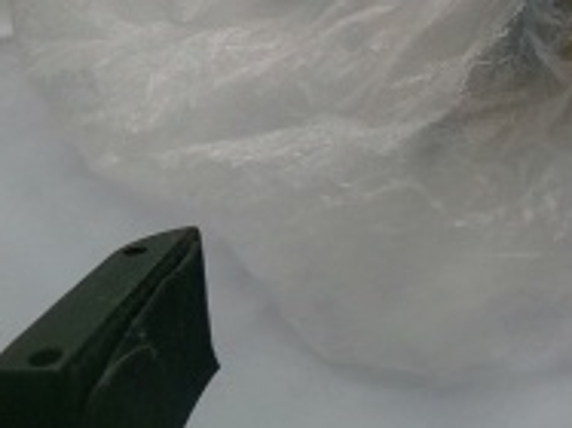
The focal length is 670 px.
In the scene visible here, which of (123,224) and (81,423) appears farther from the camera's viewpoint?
(123,224)

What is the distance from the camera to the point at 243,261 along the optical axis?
0.690 ft

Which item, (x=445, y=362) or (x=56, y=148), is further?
(x=56, y=148)

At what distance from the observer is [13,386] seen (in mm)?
65

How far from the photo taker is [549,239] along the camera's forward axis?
0.213 metres

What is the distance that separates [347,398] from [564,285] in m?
0.083

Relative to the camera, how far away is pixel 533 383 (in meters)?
0.174

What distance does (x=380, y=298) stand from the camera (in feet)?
0.646

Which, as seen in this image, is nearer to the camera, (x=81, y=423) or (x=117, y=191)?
(x=81, y=423)

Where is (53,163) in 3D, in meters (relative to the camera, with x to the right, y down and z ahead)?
(-0.081, -0.018, 0.251)

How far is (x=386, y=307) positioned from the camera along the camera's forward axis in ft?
0.639

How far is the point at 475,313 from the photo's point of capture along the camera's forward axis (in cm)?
19.4

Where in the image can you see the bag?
[359,114]

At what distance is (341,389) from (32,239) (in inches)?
4.26

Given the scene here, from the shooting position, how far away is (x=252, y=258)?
20.9 centimetres

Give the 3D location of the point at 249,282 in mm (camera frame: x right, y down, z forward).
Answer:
(-10, 21, 205)

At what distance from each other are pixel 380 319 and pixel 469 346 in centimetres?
2.7

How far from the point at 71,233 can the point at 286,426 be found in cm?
9.8
